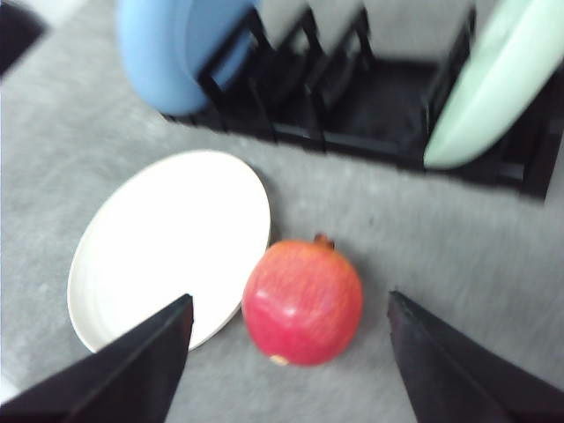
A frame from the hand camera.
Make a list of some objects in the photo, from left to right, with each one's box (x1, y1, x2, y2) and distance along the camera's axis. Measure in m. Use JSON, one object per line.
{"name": "white plate", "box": [67, 151, 271, 352], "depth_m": 0.381}
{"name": "blue plate", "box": [117, 0, 259, 115], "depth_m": 0.323}
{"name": "black dish rack", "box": [165, 8, 564, 199], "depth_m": 0.385}
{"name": "red pomegranate", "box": [242, 234, 363, 366], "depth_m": 0.227}
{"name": "white plate", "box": [424, 0, 564, 168], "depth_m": 0.167}

